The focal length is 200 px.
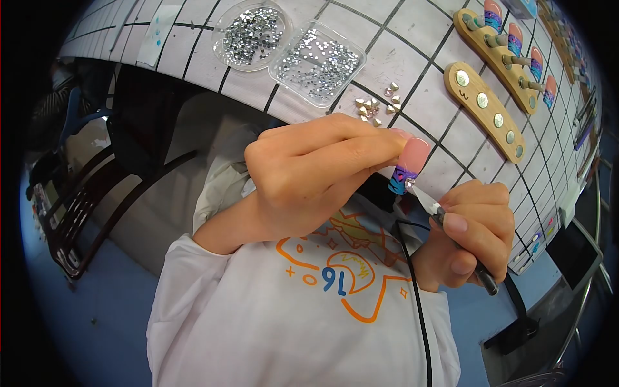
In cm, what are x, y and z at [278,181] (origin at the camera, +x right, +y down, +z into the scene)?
(-1.9, -0.7, 8.0)

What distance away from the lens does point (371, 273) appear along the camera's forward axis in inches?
8.79

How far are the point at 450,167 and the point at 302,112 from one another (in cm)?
11.9

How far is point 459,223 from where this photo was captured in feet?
0.238

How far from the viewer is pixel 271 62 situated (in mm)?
98

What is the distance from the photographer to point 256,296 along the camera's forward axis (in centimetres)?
16.0

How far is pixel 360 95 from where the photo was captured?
0.112m

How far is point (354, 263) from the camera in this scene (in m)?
0.229

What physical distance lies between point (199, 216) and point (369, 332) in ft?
1.034

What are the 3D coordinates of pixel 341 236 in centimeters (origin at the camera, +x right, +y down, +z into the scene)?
(2.3, 5.0, 26.9)

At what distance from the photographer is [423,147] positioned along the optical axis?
83 millimetres

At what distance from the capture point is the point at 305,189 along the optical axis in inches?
3.24

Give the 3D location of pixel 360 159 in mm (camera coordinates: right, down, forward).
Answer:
(15, -18, 83)

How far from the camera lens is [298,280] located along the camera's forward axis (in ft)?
0.601
